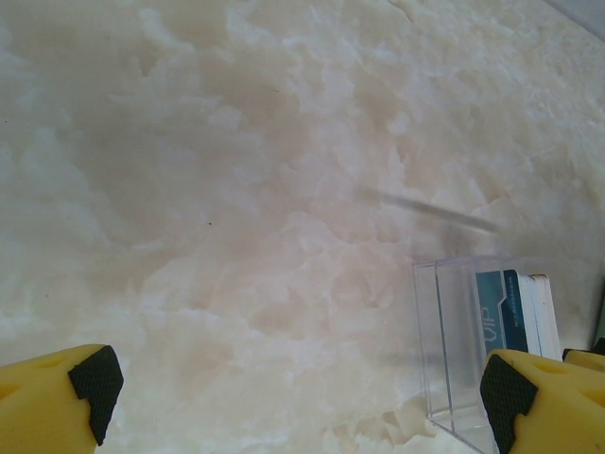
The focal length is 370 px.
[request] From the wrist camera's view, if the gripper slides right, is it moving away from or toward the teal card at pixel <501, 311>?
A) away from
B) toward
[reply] B) toward
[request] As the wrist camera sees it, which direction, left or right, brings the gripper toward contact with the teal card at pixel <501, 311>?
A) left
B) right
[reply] B) right
